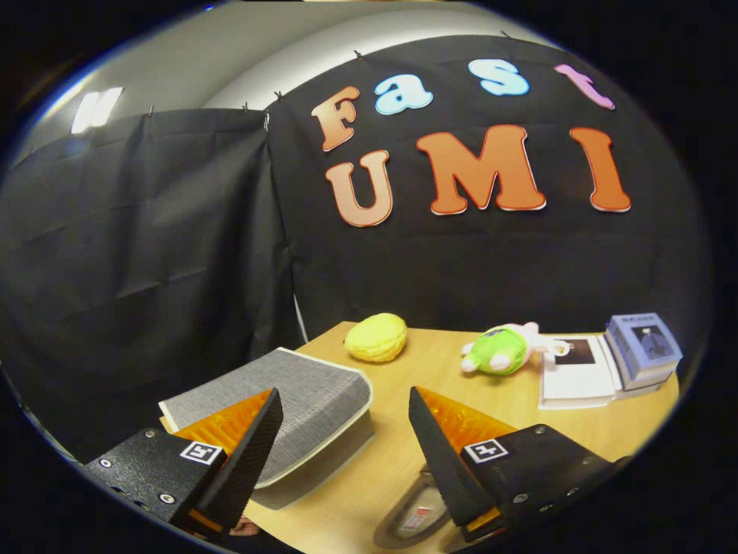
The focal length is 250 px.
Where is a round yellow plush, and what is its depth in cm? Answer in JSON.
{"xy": [377, 337], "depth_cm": 59.9}
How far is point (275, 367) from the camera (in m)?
0.365
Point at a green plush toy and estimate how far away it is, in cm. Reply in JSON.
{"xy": [496, 355], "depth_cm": 38.8}
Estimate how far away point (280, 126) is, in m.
1.029
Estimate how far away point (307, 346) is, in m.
0.806
